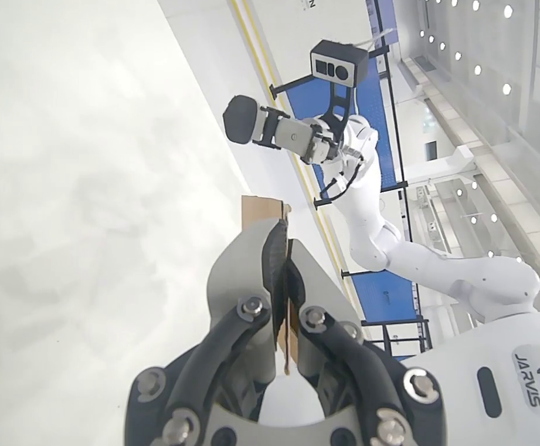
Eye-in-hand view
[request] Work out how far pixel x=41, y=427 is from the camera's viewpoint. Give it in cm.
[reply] about 25.2 cm
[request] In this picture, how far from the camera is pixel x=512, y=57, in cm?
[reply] about 430.3 cm
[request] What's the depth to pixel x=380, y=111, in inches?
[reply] about 114.8 in
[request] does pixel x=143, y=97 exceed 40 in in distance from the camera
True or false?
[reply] false
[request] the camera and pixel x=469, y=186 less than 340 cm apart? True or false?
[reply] false
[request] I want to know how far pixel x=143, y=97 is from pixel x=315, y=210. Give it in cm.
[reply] about 327.6 cm
